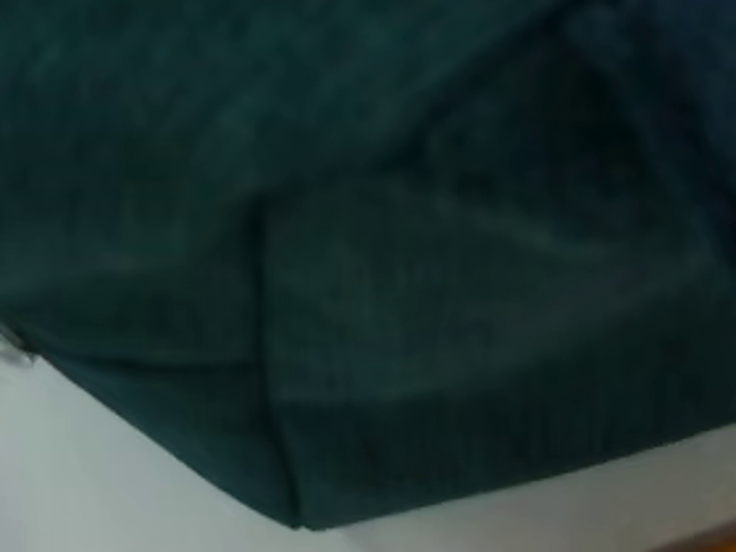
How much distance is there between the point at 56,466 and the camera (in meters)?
0.30

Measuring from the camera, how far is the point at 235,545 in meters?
0.29

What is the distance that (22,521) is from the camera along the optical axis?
300 millimetres

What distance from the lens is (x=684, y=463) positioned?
0.930ft

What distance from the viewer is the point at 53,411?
0.30 m

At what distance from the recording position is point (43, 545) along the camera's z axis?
0.978ft
